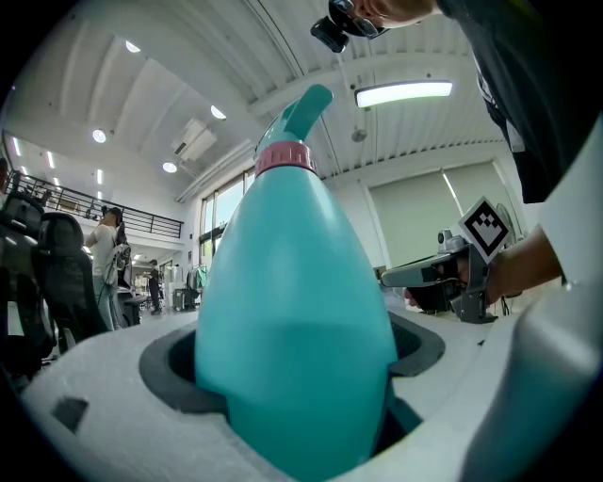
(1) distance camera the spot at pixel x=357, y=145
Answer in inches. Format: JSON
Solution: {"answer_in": 77.0}
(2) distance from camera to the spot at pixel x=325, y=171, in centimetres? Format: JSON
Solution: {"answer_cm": 260.9}
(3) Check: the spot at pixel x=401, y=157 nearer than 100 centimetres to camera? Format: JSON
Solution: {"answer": false}
